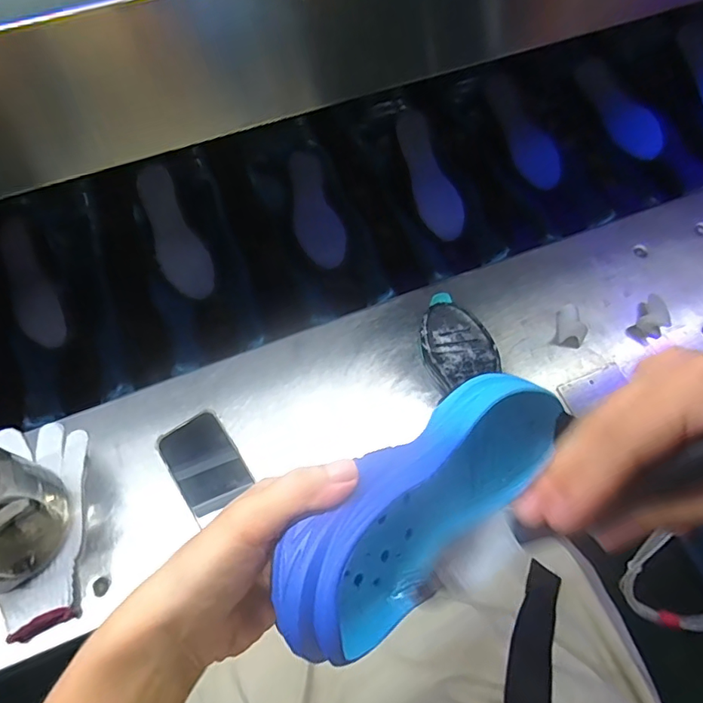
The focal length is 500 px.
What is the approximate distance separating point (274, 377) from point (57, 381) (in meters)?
0.298

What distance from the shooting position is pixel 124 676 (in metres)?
0.206

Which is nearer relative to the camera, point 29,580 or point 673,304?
point 29,580

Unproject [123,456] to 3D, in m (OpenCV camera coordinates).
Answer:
(-0.257, 0.118, 0.565)

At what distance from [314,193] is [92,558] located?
1.784 feet

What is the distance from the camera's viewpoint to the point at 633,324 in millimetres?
653

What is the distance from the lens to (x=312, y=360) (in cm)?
61.4

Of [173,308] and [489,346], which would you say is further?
[173,308]

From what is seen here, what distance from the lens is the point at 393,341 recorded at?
631 mm

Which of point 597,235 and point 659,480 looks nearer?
point 659,480

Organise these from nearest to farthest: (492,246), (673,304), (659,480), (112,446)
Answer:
(659,480), (112,446), (673,304), (492,246)

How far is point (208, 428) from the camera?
1.818 ft

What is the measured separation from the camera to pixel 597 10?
0.781 meters

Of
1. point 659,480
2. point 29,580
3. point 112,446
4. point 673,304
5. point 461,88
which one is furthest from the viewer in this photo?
point 461,88

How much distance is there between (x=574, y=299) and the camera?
656 millimetres

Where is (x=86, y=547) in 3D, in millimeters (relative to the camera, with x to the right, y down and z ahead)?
(-274, 203, 520)

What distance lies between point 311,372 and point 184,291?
23.7cm

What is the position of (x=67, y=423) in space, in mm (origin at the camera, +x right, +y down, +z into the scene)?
(-325, 82, 575)

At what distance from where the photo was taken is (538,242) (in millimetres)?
755

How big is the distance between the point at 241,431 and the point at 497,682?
34.6 centimetres

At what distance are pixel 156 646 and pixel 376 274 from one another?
0.591 m

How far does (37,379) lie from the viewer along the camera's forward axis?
0.650 m

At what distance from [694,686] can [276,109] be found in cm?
143.6
